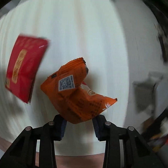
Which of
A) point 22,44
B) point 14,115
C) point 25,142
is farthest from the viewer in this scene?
point 14,115

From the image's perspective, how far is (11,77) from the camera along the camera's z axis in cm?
9.3

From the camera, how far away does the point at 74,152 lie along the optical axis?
14.2cm

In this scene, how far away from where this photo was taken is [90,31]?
0.334 ft

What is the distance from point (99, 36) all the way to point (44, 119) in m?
0.164

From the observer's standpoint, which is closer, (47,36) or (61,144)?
(47,36)

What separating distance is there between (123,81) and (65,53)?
0.324 feet

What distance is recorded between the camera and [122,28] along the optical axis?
10.3 centimetres

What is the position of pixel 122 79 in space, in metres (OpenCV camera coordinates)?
(0.062, -0.008, 0.118)

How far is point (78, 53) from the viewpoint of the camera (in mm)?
107

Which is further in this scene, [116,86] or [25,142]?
[116,86]

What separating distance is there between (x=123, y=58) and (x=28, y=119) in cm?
20.7

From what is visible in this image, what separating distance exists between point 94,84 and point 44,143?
0.318ft

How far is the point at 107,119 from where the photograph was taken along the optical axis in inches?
5.07

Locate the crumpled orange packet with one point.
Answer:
[78, 93]

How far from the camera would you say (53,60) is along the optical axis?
0.345ft

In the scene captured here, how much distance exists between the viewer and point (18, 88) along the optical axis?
3.87 inches

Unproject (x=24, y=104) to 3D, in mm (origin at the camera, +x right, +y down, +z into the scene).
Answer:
(-110, 37, 112)
